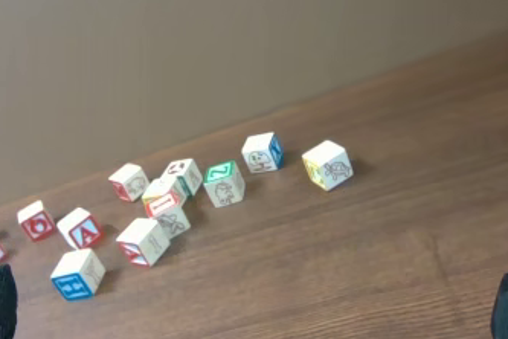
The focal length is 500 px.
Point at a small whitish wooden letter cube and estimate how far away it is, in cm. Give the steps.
Position in the image: (325, 159)
Edges: (317, 147), (340, 183)
Apparent size = √((340 - 317)² + (183 - 147)²) = 43 px
True size ≈ 3.9 cm
Depth = focal length · true size / apparent size = 500 · 3.9 / 43 = 45.3 cm
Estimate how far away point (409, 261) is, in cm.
34.2
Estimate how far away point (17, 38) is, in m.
0.603
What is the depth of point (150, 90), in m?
0.634
